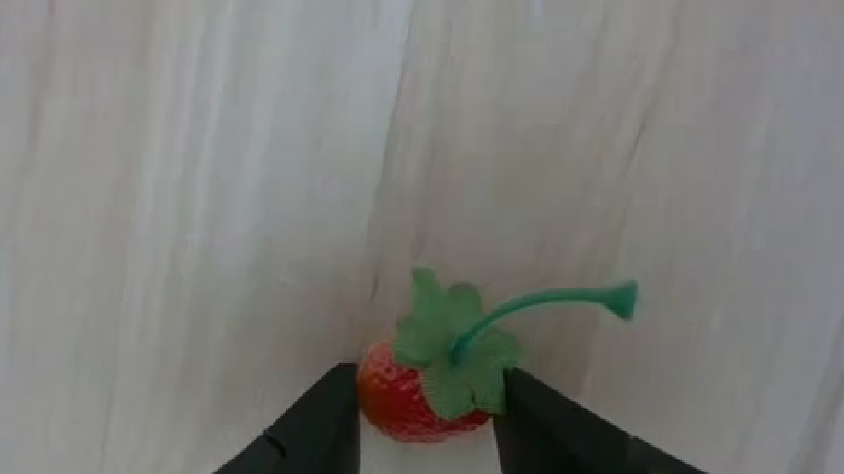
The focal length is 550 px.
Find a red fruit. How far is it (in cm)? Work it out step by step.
Location: (394, 406)
Edges: (359, 369), (454, 436)
Size in pixels = sqrt((454 - 359)**2 + (436 - 369)**2) = 116 px
Real size ~ 2.1 cm
Depth = focal length * real size / size in pixels = 550 * 2.1 / 116 = 10.0 cm
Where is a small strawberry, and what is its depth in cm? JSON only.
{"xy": [428, 377], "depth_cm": 9.6}
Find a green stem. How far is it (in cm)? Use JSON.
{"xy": [614, 297], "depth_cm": 10.7}
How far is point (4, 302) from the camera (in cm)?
11.2
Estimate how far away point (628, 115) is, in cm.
10.2
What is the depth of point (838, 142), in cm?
10.1
